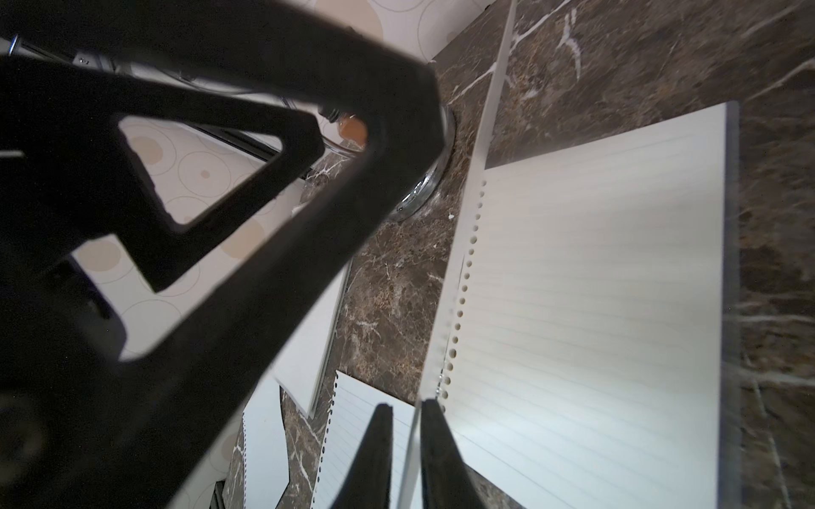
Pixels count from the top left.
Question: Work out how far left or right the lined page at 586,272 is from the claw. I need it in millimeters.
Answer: Should be 106 millimeters to the right.

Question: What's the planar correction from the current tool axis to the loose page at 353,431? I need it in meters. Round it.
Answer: Move the gripper 0.06 meters to the left and 0.20 meters down.

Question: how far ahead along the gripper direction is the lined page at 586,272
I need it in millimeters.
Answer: 85 millimeters in the pointing direction.

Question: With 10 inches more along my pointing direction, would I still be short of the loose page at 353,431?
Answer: No

